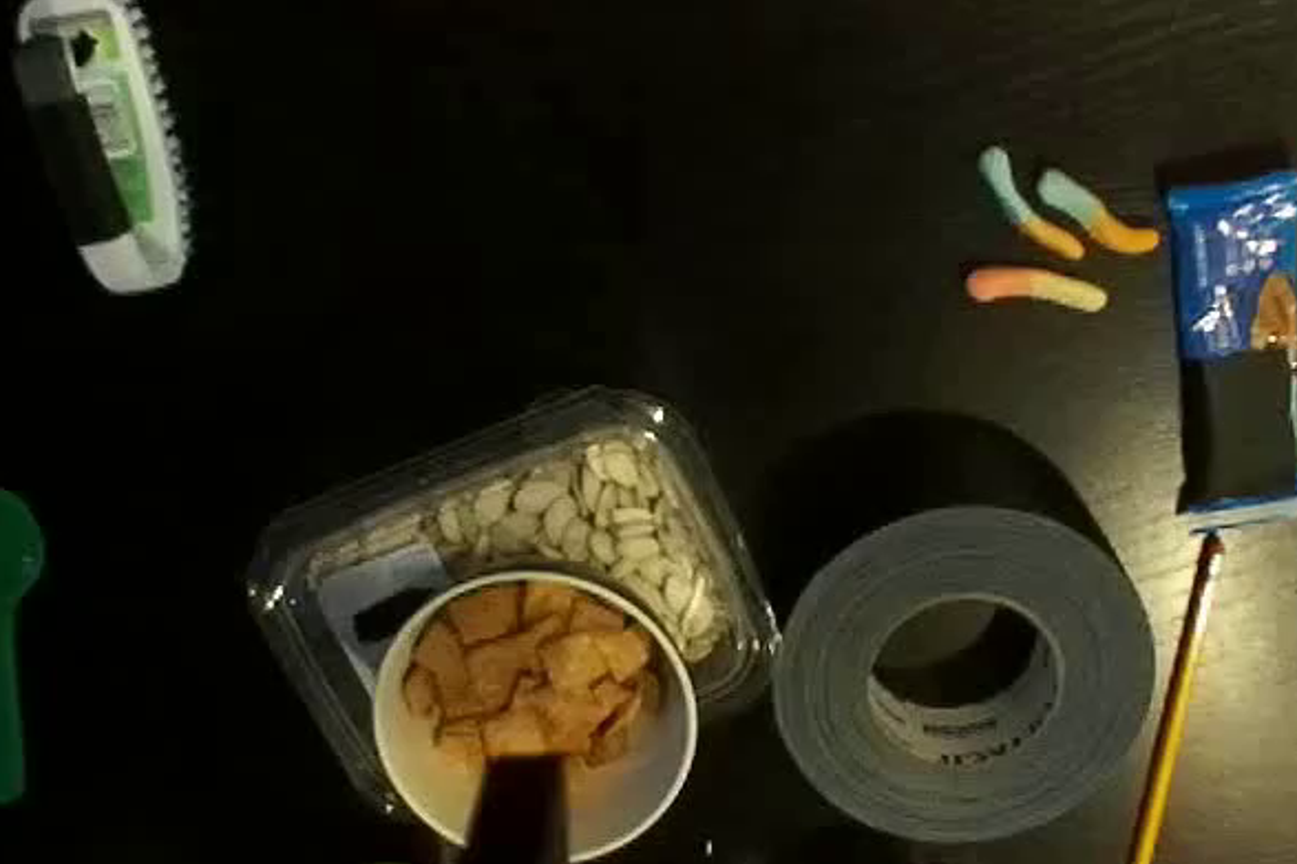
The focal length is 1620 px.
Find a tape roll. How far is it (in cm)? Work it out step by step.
Pixel: (849, 679)
Endpoints: (773, 691), (1156, 659)
Size in the image = sqrt((1156 - 773)^2 + (691 - 659)^2) = 384 px
Real size ≈ 15.6 cm
Depth = focal length * real size / size in the image = 1620 * 15.6 / 384 = 65.8 cm
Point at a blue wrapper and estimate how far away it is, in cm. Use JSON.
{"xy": [1236, 275], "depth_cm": 62.0}
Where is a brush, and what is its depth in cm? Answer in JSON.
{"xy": [160, 226], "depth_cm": 59.2}
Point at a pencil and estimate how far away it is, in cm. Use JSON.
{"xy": [1172, 745], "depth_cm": 71.7}
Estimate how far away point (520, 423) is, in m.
0.64
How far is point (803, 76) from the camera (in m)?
0.60
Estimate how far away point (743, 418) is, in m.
0.65
